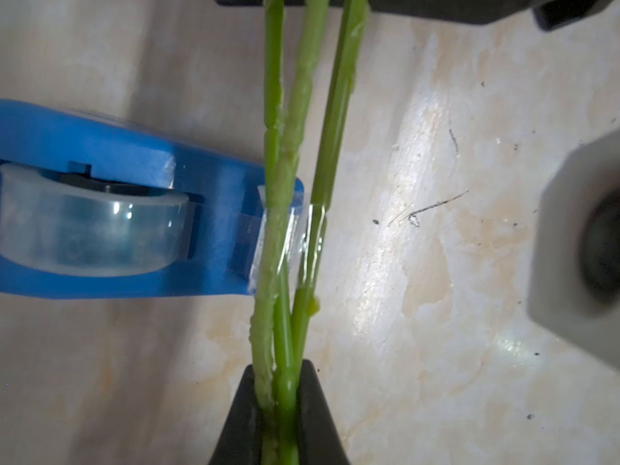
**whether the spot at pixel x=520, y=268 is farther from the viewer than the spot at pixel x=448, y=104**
yes

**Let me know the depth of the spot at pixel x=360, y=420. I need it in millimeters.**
180

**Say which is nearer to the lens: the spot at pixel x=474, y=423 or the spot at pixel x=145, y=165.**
spot at pixel x=145, y=165

